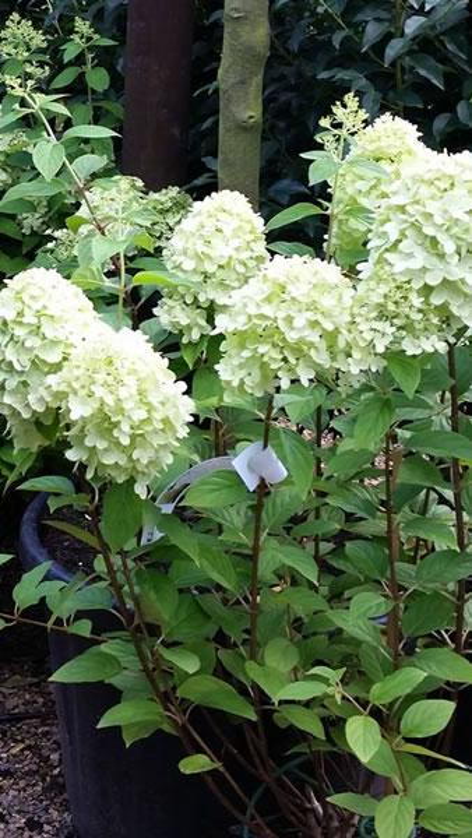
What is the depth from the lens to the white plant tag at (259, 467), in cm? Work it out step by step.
Edges: (247, 445), (275, 485)
Physical span across the view ≈ 5.6 cm
Span in pixels = √((275 − 247)² + (485 − 445)²) = 49 px
Focal length ≈ 1150 px
Depth = focal length × physical span / span in pixels = 1150 × 5.6 / 49 = 131.4 cm
